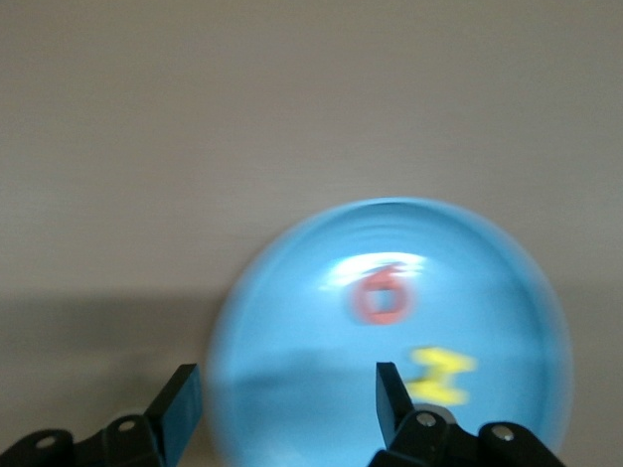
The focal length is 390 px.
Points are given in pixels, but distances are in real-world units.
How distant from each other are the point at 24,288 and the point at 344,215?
17.6cm

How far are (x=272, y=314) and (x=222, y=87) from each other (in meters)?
0.14

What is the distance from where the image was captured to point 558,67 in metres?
0.26

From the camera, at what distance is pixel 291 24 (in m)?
0.24

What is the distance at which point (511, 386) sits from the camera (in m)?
0.23

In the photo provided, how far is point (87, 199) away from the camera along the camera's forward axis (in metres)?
0.21

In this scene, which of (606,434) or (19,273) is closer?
(19,273)

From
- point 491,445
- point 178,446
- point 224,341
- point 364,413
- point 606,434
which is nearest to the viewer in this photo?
point 491,445

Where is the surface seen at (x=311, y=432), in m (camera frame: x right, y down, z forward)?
(0.000, 0.111, 0.213)

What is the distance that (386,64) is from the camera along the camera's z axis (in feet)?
0.81

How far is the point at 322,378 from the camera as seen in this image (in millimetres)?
217

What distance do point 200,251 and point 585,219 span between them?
25.3 centimetres

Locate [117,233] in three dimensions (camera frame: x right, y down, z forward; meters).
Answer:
(-0.108, 0.000, 0.214)

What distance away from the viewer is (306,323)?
218 mm

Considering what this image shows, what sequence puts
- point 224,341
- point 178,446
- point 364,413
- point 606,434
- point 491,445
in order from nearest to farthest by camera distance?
point 491,445 < point 178,446 < point 224,341 < point 364,413 < point 606,434

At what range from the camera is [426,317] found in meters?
0.23

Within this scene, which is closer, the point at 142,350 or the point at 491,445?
the point at 491,445

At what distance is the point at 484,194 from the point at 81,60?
0.26 meters

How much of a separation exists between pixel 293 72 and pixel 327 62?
2.3 cm

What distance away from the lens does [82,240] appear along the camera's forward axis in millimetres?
211

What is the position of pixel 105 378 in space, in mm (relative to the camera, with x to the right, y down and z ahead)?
(-111, 78, 206)

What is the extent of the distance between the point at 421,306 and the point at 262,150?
133mm
